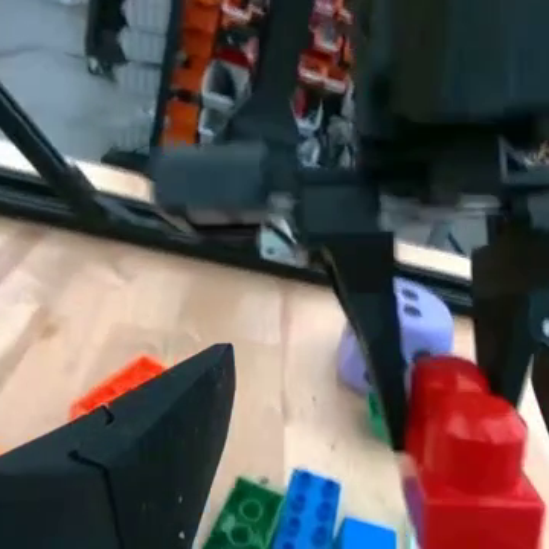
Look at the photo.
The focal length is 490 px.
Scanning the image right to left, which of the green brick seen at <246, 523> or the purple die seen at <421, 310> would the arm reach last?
the green brick
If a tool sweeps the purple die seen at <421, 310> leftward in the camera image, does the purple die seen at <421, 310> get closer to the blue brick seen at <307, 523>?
yes
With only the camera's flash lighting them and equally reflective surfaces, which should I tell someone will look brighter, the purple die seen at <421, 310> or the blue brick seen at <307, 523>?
the blue brick
